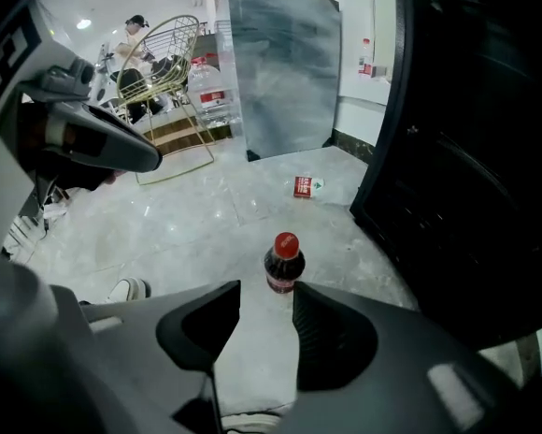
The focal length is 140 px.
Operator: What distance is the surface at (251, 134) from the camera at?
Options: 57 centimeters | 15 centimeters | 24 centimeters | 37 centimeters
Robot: 57 centimeters
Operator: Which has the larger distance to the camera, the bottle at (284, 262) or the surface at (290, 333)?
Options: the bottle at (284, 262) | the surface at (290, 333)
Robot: the surface at (290, 333)
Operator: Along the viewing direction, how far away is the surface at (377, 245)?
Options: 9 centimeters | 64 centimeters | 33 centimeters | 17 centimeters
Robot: 33 centimeters
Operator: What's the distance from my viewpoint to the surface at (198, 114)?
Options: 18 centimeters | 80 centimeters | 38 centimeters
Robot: 80 centimeters
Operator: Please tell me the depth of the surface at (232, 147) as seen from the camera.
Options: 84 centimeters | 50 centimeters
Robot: 84 centimeters
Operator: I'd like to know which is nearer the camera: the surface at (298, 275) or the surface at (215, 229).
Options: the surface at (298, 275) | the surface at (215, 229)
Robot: the surface at (298, 275)
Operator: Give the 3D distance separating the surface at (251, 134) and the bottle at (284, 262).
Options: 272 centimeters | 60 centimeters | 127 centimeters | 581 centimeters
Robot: 60 centimeters
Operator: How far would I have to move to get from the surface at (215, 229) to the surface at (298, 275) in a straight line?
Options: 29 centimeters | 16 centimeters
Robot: 29 centimeters
